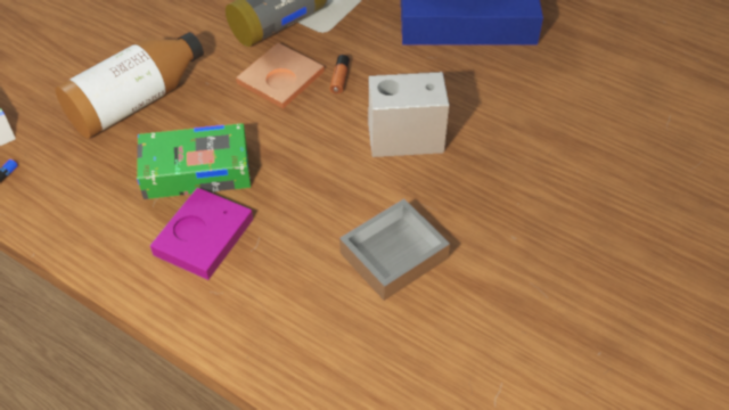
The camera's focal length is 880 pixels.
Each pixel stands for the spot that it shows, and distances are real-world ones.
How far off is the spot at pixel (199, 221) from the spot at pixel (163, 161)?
0.073 meters
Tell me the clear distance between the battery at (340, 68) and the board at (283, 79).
0.013 meters
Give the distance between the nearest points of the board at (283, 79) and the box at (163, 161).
0.064 meters
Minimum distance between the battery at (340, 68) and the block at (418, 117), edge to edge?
0.053 meters
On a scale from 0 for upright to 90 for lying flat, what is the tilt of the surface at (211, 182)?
0°
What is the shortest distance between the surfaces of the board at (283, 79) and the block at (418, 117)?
0.089 meters
